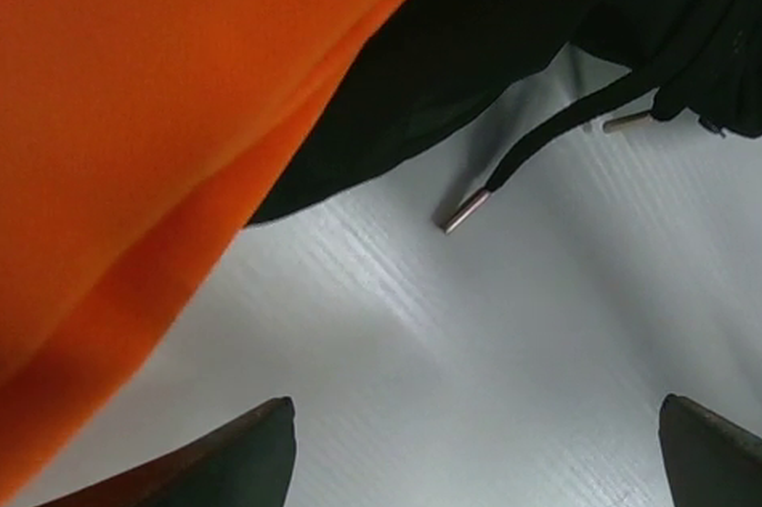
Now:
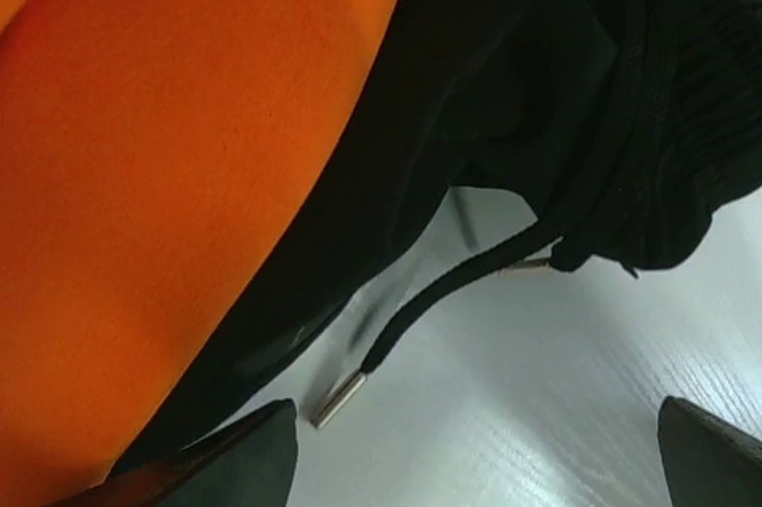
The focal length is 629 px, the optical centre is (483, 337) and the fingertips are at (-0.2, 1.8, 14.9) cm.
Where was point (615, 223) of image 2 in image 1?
[709, 79]
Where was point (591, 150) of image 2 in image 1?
[697, 9]
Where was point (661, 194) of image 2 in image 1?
[753, 67]
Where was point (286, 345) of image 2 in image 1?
[441, 116]
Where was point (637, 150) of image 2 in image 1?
[736, 17]
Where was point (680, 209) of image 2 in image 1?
out of view
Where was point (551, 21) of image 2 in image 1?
out of view
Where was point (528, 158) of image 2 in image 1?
out of view
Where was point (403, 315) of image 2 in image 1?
[525, 144]
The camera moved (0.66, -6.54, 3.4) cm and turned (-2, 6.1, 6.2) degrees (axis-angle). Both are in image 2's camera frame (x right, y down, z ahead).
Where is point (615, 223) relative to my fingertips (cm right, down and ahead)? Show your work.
Same point in image 1: (709, 79)
Lens distortion: small
With the camera's turn undone = (709, 79) rotated by (2, -6.1, -6.2) degrees = (609, 42)
Shift in y = 42 − 223 = -181 px
Pixels from centre = 42 − 337 = -295 px
Depth = (focal length × move down − pixels from centre × move ahead) / shift = (629 × (-6.54) − (-295) × 3.4) / (-181) = (-4113.66 − (-1003)) / (-181) = -3110.66 / (-181) = 17.2 cm
Right of the camera = (x − centre x) × depth / focal length = (615 − 483) × 17.2 / 629 = 3.6 cm
Down from the camera = (y − centre y) × depth / focal length = (223 − 337) × 17.2 / 629 = -3.1 cm
Offset = (right, down, depth) − fingertips = (3.6, -3.1, 17.2) − (-0.2, 1.8, 14.9) = (3.8, -4.9, 2.3) cm
Would the fingertips close on that exact spot? no
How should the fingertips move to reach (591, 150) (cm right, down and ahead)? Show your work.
Same point in image 1: (697, 9)
Lens distortion: small
With the camera's turn undone = (697, 9) rotated by (2, -6.1, -6.2) degrees = (591, -28)
Shift in y = -28 − 150 = -178 px
Pixels from centre = -28 − 337 = -365 px
Depth = (focal length × move down − pixels from centre × move ahead) / shift = (629 × (-6.54) − (-365) × 3.4) / (-178) = (-4113.66 − (-1241)) / (-178) = -2872.66 / (-178) = 16.1 cm
Right of the camera = (x − centre x) × depth / focal length = (591 − 483) × 16.1 / 629 = 2.8 cm
Down from the camera = (y − centre y) × depth / focal length = (150 − 337) × 16.1 / 629 = -4.8 cm
Offset = (right, down, depth) − fingertips = (2.8, -4.8, 16.1) − (-0.2, 1.8, 14.9) = (3.0, -6.6, 1.2) cm
Would the fingertips close on that exact spot? no
